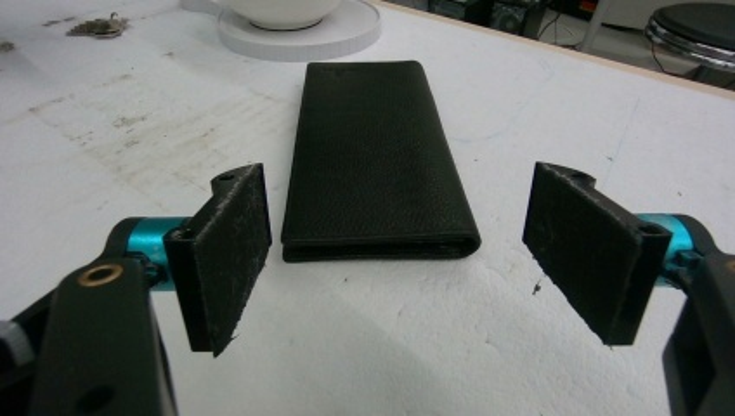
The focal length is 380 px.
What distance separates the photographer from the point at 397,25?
411 mm

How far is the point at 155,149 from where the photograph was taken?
0.240 m

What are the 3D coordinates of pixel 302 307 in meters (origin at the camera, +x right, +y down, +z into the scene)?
(-0.028, 0.043, 0.163)

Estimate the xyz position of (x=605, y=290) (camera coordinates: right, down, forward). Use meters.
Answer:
(0.054, 0.019, 0.085)

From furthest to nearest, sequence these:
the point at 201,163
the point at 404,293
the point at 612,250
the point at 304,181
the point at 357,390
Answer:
1. the point at 201,163
2. the point at 304,181
3. the point at 404,293
4. the point at 357,390
5. the point at 612,250

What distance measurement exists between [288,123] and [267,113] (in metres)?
0.022

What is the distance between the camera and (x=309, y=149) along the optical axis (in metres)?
0.219

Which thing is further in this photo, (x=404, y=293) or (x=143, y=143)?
(x=143, y=143)

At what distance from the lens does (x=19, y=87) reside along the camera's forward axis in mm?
295

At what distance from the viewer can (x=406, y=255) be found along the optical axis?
0.181 metres

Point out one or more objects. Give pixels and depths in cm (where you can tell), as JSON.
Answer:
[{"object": "small dark scrap", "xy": [97, 26], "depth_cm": 38.4}, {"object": "bench", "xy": [562, 130], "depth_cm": 26.8}, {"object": "bowl", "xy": [278, 9]}]

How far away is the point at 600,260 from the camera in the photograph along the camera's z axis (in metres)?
0.086

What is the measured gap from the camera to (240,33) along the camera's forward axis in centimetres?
35.2

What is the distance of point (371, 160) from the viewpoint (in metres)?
0.213

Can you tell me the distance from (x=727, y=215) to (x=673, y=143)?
0.072 metres

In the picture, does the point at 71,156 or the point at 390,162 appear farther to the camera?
the point at 71,156

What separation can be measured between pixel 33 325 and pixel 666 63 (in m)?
2.473

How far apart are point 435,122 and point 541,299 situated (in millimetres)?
126
